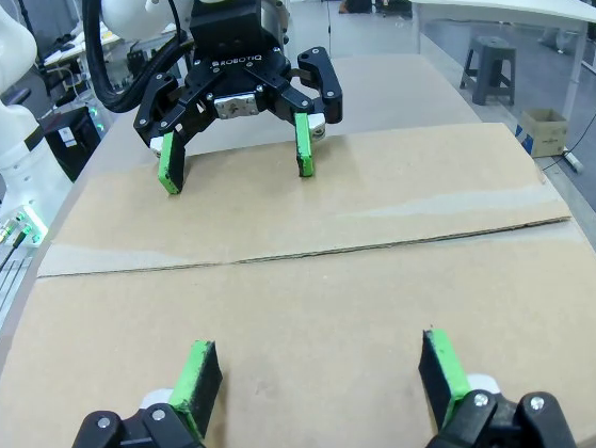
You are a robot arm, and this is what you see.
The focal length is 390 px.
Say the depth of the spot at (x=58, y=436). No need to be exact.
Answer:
Roughly 13 cm.
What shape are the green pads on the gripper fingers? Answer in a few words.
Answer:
Flat and rectangular
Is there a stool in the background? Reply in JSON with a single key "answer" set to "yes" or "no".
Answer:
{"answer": "yes"}
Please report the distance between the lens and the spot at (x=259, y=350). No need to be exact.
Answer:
Roughly 17 cm.
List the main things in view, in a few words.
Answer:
Robot grippers, cardboard sheets, table, stool, cardboard box
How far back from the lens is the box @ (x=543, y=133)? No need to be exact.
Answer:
Roughly 166 cm.
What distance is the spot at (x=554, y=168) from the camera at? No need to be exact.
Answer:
Roughly 168 cm.
